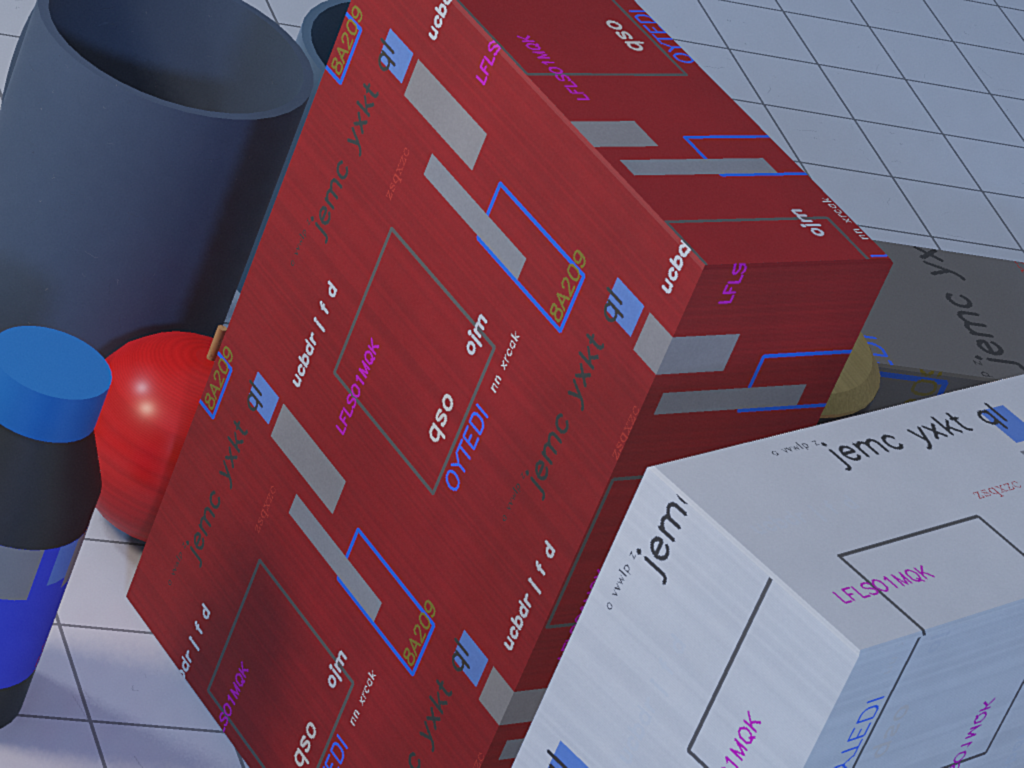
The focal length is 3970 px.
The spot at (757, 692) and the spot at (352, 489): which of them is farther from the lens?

The spot at (352, 489).

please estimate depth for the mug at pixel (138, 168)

106.9 centimeters.

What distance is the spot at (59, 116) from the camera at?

107.2 centimeters.

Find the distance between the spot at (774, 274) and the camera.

88.8 centimeters.

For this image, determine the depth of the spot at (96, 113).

106.5 centimeters.

